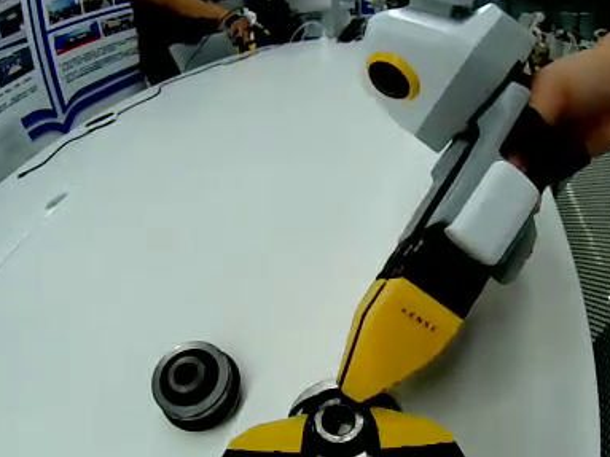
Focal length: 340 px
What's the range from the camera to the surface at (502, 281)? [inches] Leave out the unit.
4.4
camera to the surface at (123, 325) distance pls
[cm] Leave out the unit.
19.6
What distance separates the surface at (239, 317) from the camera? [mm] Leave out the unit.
190
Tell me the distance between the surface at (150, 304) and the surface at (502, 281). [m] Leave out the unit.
0.207
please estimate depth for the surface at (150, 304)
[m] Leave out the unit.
0.207
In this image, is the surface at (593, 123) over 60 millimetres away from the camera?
yes
